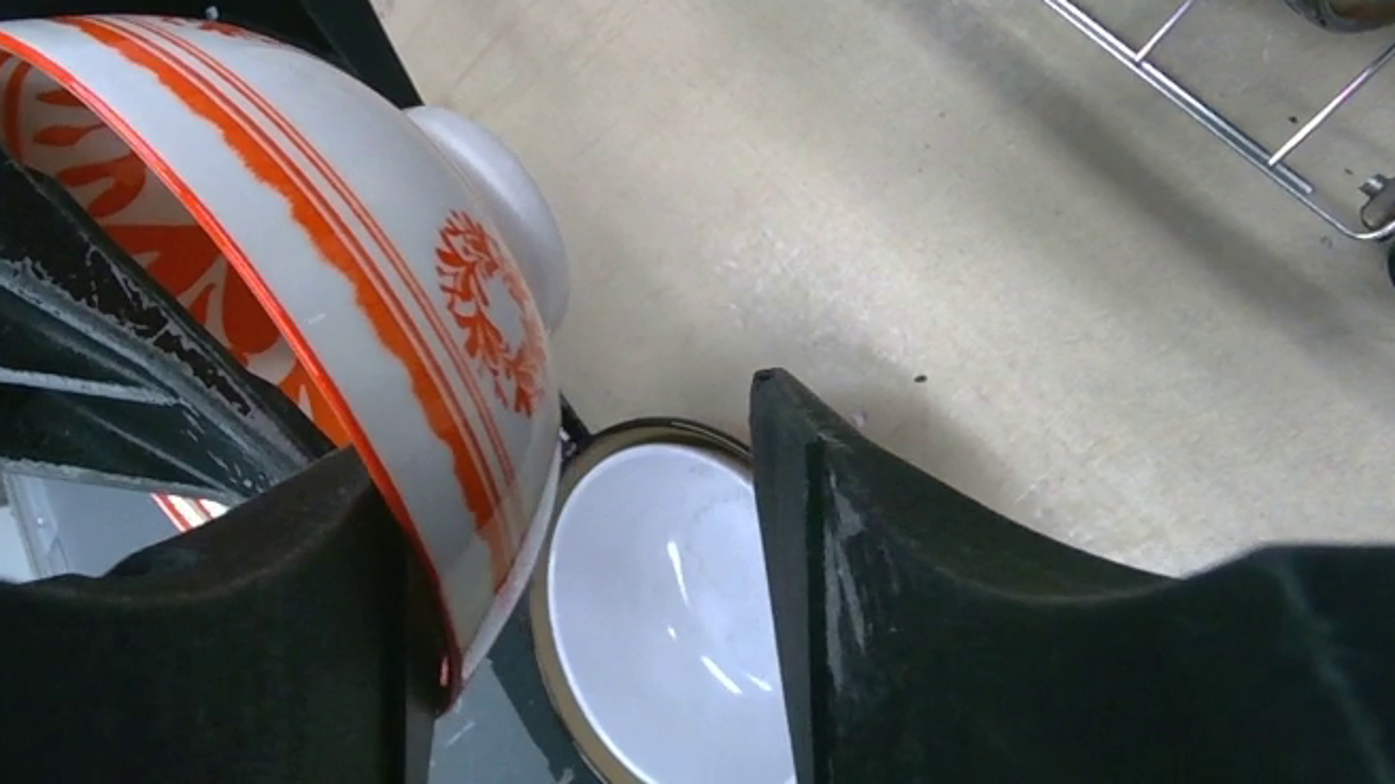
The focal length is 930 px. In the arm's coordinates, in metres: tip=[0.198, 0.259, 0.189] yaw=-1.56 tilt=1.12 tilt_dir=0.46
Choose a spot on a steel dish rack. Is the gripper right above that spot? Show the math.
Steel dish rack: at (1366, 226)
Where the gripper would land: (1009, 357)
Error right in the picture ≈ 0.087 m
Error up in the picture ≈ 0.033 m
Picture right, in the arm's axes = (cos(yaw), sin(yaw)) = (cos(-1.56), sin(-1.56)) = (0.011, -1.000)
Picture up, in the arm's axes = (-sin(yaw), cos(yaw)) = (1.000, 0.011)
Move = error right × picture right + error up × picture up = 0.087 × (0.011, -1.000) + 0.033 × (1.000, 0.011) = (0.034, -0.087) m
Target = tip + move = (0.198, 0.259) + (0.034, -0.087) = (0.232, 0.172) m
Length of the move = √(0.034² + (-0.087)²) = 0.093 m
Lined up (within 0.02 m)? 0.093 ≥ 0.02, so no
